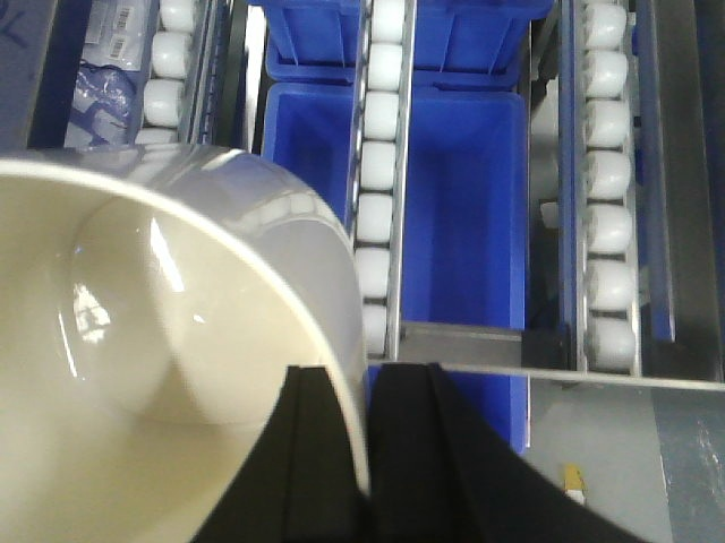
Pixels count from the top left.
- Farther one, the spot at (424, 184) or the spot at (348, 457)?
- Looks like the spot at (424, 184).
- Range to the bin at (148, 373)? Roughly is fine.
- Close to 0.17 m.
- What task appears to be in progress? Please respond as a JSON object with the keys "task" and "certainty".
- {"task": "moving a round, cream-coloured, hollow object held by its rim above a rack of roller tracks and containers", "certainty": "moderate"}
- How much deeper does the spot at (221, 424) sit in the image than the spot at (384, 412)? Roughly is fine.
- 0.08 m, approximately.
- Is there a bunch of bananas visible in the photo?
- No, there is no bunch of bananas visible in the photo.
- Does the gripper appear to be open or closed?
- The gripper appears to be closed, with its dark fingers pinched together.
